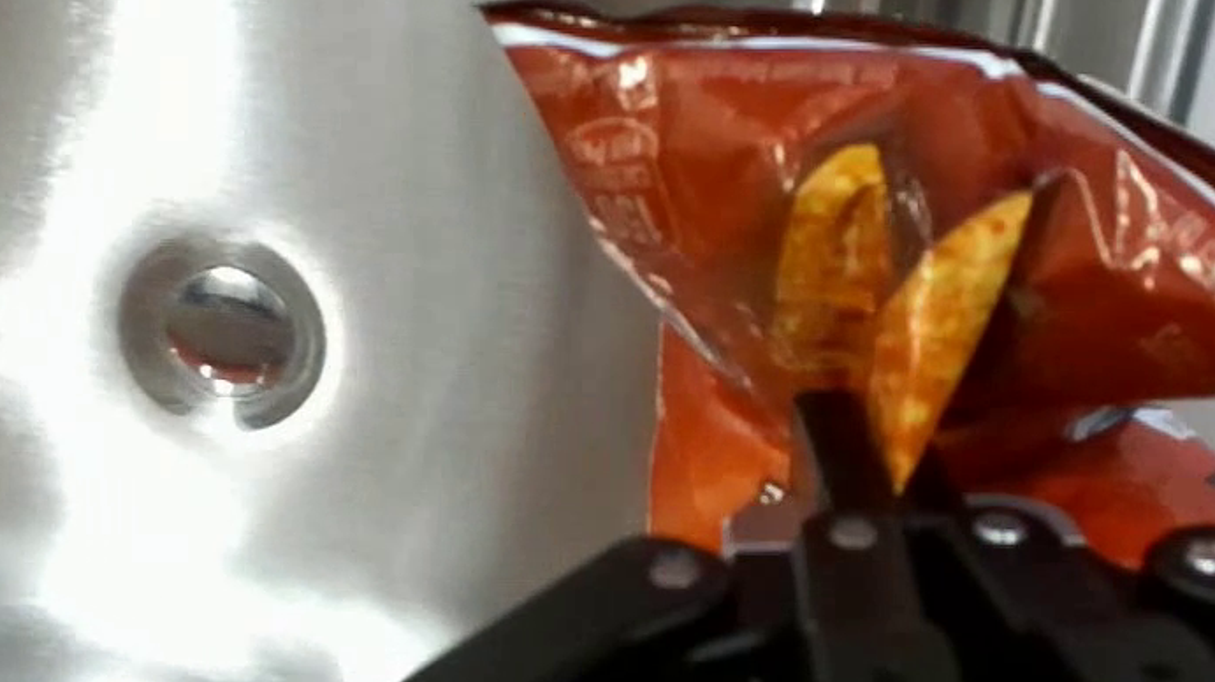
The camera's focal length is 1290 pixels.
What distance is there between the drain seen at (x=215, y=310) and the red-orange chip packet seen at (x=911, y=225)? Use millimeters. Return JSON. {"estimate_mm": 239}
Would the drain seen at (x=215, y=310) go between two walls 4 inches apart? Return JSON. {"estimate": true}
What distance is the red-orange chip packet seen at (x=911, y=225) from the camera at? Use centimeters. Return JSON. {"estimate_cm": 15}
